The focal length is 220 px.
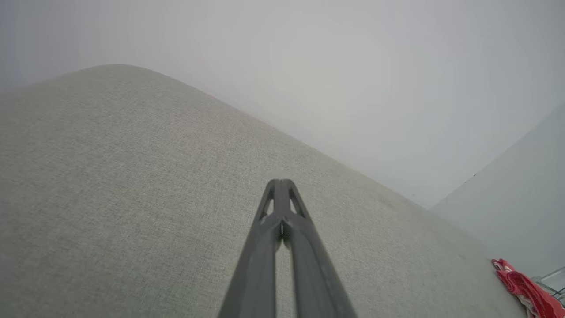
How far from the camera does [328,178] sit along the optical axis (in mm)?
343

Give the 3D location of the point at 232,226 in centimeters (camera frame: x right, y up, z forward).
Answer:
(-4.4, -7.2, 20.6)

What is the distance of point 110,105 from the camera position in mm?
258

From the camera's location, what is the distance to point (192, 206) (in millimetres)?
202

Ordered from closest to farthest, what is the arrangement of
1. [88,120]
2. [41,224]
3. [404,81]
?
1. [41,224]
2. [88,120]
3. [404,81]

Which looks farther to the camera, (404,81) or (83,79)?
(404,81)

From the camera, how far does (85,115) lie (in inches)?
9.03

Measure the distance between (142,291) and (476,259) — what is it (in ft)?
1.750

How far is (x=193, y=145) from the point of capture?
10.48 inches

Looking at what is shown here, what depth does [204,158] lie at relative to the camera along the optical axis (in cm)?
25.8

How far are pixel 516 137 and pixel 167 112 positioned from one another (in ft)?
2.900

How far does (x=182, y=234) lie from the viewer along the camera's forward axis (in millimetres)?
180

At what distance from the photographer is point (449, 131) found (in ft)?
1.888

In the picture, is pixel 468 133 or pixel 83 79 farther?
pixel 468 133

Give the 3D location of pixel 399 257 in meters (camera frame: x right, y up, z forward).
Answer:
(0.156, -0.139, 0.274)

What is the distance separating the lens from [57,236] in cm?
14.1

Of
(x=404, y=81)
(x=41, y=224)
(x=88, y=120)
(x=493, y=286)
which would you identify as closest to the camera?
(x=41, y=224)

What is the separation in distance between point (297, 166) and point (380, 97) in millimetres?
332

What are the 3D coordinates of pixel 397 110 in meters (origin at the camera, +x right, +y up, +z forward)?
(0.302, 0.104, 0.543)

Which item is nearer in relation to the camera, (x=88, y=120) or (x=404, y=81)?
(x=88, y=120)

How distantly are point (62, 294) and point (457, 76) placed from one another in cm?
72.0

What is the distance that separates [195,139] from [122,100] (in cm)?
10.9

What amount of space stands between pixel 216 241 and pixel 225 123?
19.9 centimetres
